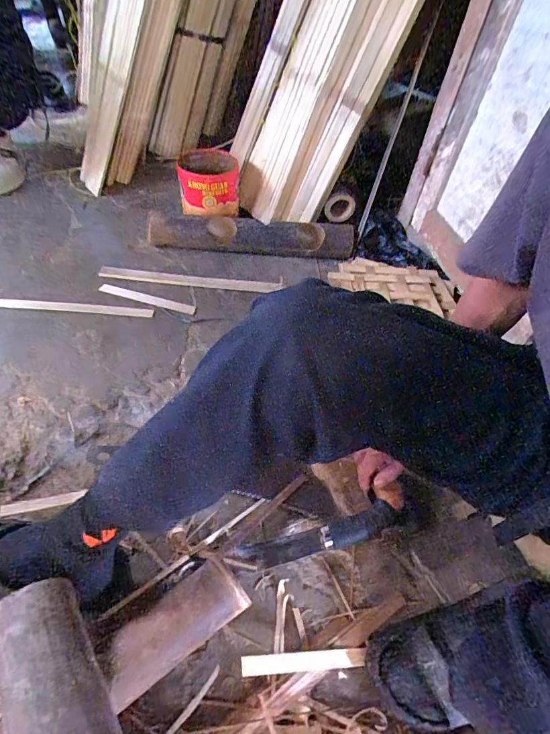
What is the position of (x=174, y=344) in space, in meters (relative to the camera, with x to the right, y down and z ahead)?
(-0.199, -0.045, 0.778)

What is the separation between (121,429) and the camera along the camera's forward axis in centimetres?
66.4

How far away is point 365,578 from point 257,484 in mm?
193

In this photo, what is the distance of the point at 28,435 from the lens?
2.109ft

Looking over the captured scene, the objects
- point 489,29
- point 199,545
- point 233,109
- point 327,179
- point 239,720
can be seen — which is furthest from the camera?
point 233,109

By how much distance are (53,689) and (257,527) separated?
27.8cm

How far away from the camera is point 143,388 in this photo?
2.311ft

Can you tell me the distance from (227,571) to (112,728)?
16.8 centimetres

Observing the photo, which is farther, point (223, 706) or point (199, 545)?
point (199, 545)

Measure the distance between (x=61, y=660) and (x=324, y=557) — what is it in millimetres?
324

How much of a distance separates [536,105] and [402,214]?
1.125ft

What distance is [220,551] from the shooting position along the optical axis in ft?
1.754

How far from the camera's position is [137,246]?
3.064 ft

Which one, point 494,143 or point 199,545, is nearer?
point 199,545

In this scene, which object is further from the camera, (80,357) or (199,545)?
(80,357)

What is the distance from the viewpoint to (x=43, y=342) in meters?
0.763

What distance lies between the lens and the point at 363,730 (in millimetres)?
424

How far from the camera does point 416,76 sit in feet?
2.839

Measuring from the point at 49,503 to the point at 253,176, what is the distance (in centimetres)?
86.3

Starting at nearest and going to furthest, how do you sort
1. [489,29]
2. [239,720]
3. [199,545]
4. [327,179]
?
[239,720], [199,545], [489,29], [327,179]

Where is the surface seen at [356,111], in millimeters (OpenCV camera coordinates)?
(177, -553, 847)

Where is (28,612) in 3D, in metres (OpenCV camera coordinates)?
(-0.245, 0.244, 0.389)

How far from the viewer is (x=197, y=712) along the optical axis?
426mm
